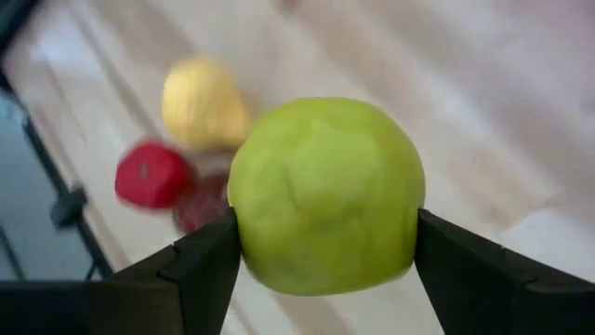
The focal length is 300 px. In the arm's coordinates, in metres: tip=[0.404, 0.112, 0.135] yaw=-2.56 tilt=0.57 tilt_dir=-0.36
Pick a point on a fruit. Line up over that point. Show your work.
Fruit: at (327, 184)
Where the gripper would land: (326, 219)
Offset right in the image ~ 0.008 m
Offset up in the image ~ 0.012 m
Image right, in the arm's axes = (cos(yaw), sin(yaw)) = (cos(-2.56), sin(-2.56)) = (-0.836, -0.549)
Image up, in the arm's axes = (-sin(yaw), cos(yaw)) = (0.549, -0.836)
Move = offset right * image right + offset up * image up = 0.008 * (-0.836, -0.549) + 0.012 * (0.549, -0.836) = (0.000, -0.014) m
Target = tip + move = (0.404, 0.112) + (0.000, -0.014) = (0.404, 0.098) m
Length of the move = sqrt(0.000**2 + (-0.014)**2) = 0.014 m
Lined up before moving (within 0.02 m)? 0.014 < 0.02, so yes
